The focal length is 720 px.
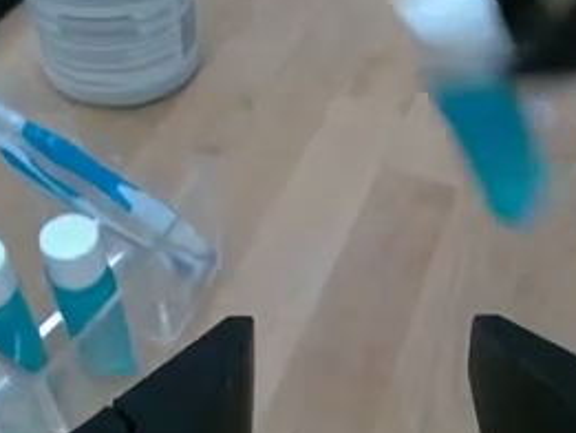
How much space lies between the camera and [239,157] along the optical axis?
43.5cm

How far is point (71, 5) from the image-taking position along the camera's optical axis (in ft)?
1.314

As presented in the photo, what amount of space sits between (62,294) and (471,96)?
178mm

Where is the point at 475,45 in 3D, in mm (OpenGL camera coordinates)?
(48, 44, -183)

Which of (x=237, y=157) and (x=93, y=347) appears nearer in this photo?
(x=93, y=347)

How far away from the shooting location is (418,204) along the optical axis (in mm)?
415

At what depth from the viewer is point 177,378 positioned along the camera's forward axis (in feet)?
0.271

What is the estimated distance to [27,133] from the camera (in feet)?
0.991

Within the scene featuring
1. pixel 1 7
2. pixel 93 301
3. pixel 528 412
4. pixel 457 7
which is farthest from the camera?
pixel 1 7

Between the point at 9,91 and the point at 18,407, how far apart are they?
0.252m

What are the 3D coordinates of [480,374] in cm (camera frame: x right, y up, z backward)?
(2.7, -2.2, -10.1)

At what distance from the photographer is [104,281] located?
0.284 m

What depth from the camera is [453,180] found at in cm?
42.8

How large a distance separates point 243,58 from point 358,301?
0.210 metres

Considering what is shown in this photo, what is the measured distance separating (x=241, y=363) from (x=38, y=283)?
30.5 centimetres

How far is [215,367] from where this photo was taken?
0.281ft

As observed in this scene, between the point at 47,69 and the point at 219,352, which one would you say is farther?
the point at 47,69

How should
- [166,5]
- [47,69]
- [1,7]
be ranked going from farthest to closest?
[1,7]
[47,69]
[166,5]

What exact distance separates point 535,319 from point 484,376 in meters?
0.287

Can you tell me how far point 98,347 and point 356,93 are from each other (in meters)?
0.260

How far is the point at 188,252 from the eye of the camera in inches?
14.25

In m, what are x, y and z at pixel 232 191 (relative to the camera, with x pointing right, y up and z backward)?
(-0.032, 0.015, -0.417)

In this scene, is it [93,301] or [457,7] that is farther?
[93,301]
